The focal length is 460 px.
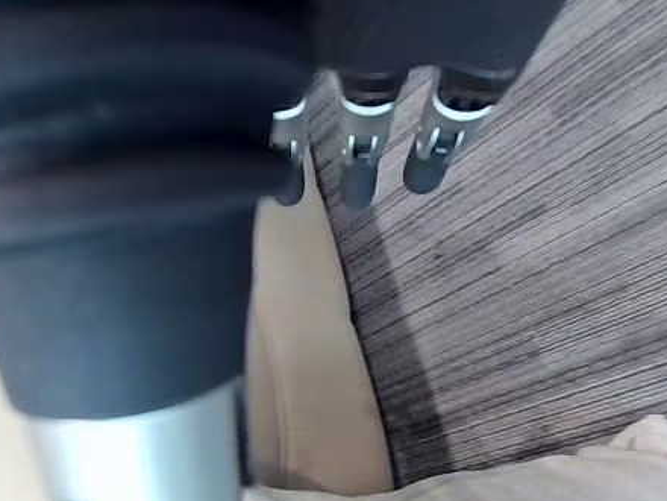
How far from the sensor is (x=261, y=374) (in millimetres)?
317

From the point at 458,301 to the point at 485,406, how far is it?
0.108m

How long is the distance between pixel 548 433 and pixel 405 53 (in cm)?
41.0

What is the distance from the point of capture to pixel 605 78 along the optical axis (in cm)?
47.7

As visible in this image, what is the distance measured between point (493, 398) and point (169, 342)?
0.438 meters

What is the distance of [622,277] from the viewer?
0.410 m

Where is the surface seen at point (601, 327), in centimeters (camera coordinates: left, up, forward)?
(-22.1, -6.5, 40.5)

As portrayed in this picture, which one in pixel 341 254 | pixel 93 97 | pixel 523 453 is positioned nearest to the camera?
pixel 93 97

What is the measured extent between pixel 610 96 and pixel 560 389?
27.0 centimetres

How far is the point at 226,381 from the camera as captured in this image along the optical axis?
63mm

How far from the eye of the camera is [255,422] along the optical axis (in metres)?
0.288

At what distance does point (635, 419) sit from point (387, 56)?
401 mm

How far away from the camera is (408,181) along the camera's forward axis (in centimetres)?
18.5

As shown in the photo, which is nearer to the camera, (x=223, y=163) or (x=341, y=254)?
(x=223, y=163)

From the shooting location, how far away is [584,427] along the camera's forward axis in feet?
1.274

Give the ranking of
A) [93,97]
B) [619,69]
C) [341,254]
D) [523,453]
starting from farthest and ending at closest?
[341,254] → [619,69] → [523,453] → [93,97]

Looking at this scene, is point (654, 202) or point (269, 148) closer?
point (269, 148)

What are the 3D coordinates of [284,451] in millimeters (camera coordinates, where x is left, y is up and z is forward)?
(33, -134, 293)

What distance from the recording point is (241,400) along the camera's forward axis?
6.8 cm

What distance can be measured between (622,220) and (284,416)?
0.330 meters

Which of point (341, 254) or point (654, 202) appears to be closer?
point (654, 202)

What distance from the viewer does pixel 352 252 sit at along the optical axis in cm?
60.1

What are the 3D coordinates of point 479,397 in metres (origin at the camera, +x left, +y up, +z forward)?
(-0.139, -0.141, 0.446)
